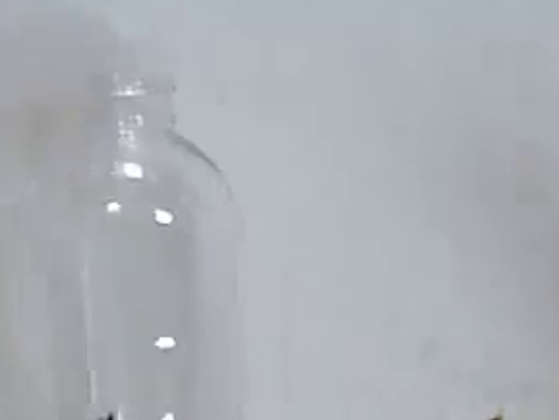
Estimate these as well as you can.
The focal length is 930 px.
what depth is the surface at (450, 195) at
Around 21.3 cm
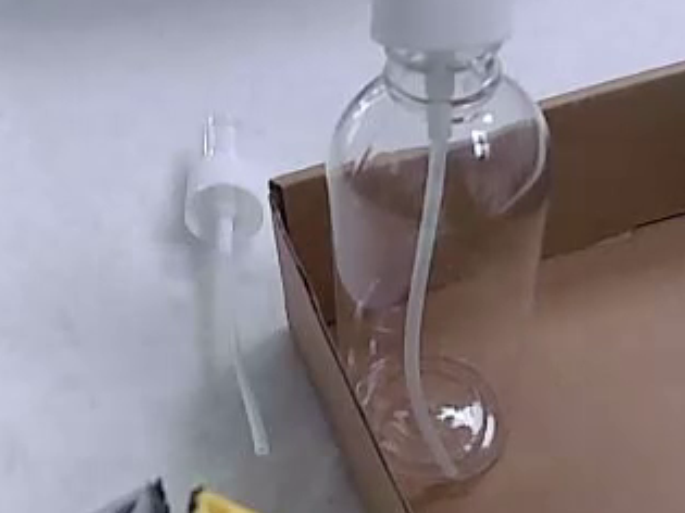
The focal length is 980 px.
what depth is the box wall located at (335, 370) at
Around 20.5 cm
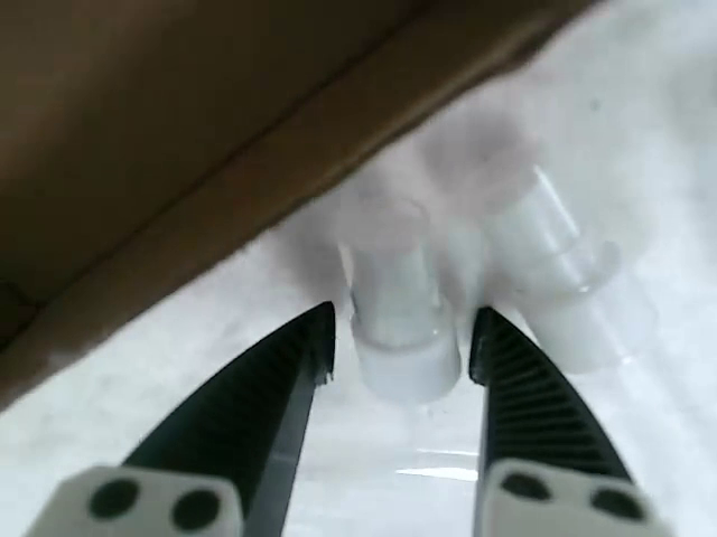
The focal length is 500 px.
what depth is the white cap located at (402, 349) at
Around 10.8 cm
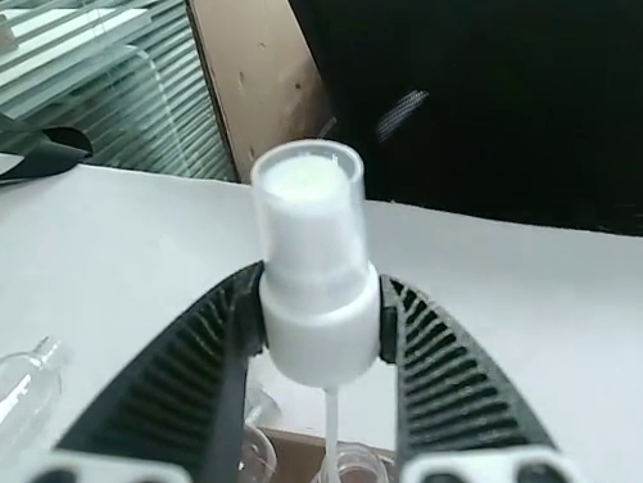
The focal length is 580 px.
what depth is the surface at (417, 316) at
Around 12.2 cm
